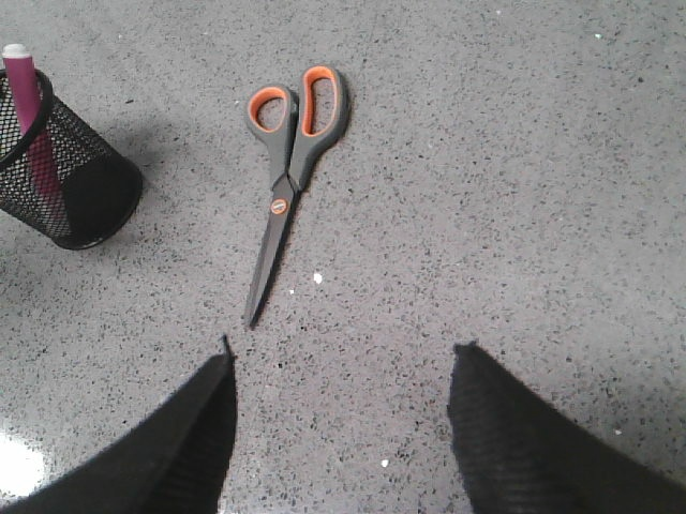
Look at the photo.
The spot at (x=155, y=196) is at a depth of 38.6 centimetres.
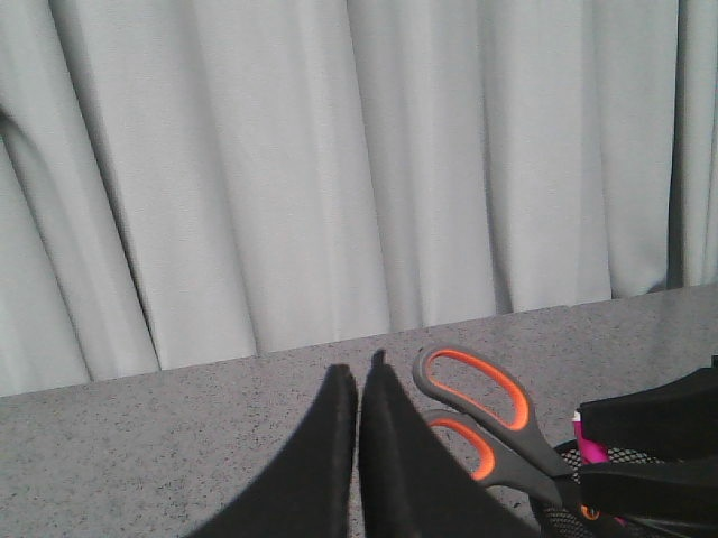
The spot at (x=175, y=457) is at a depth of 48.0 centimetres.
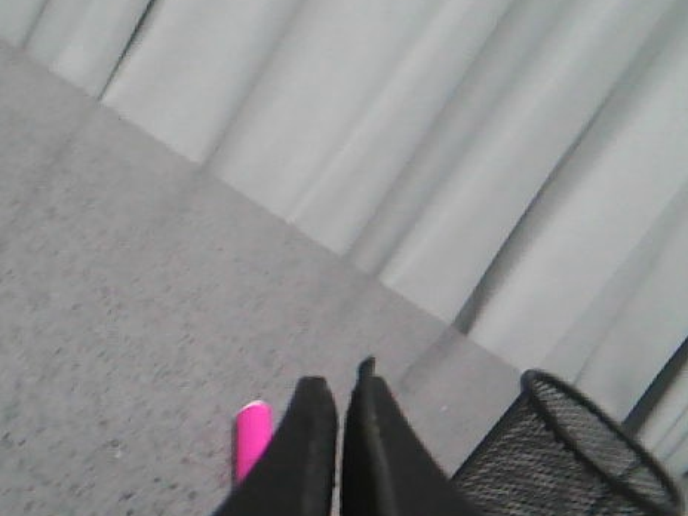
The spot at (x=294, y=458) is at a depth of 8.7 centimetres.
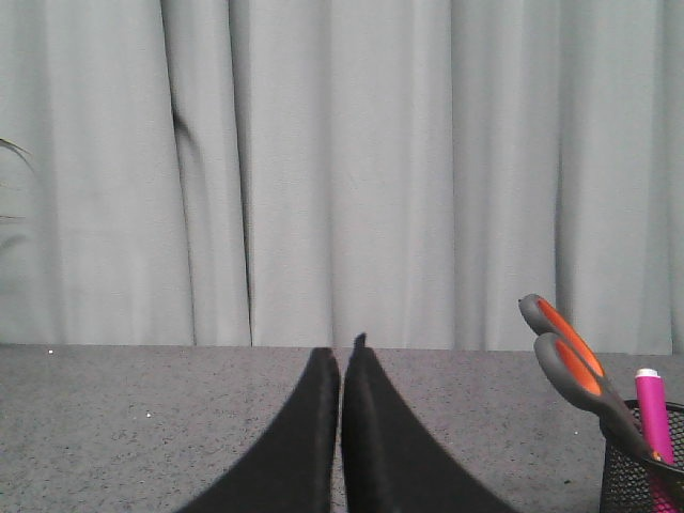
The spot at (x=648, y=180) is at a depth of 64.2 centimetres.
